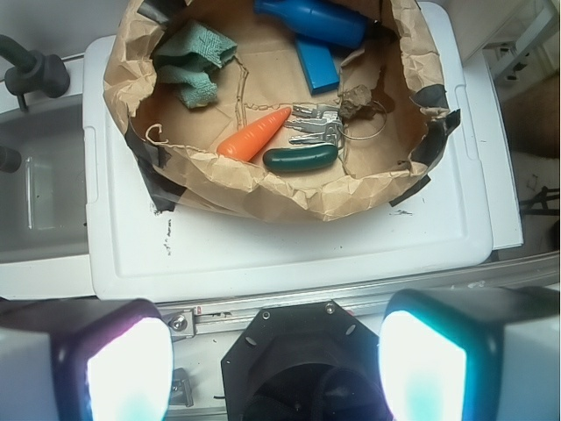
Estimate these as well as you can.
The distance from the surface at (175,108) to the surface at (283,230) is 17.5 centimeters.
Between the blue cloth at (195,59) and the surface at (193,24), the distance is 3.4 centimeters.
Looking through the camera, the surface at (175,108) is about 30.7 centimeters away.
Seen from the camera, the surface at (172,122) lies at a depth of 30.5 centimeters.
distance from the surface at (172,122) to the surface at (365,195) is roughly 21.5 centimeters
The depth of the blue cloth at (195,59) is 29.3 centimeters.
